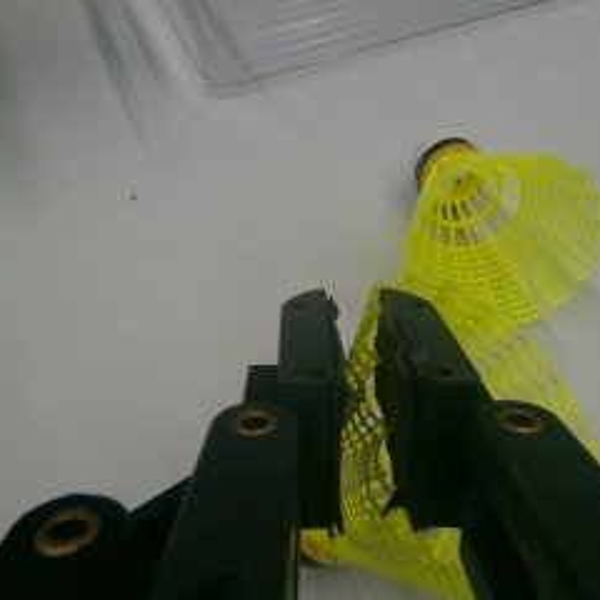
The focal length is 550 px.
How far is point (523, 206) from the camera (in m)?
0.199
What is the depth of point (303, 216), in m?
0.221
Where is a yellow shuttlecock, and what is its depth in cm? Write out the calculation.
Location: (508, 236)
Edge pixels: (413, 218), (598, 252)
Span in the image = √((598 - 413)² + (252 - 218)²) = 188 px
Physical span ≈ 6.8 cm
Depth = focal length × physical span / span in the image = 550 × 6.8 / 188 = 19.9 cm
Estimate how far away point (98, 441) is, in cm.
16.9
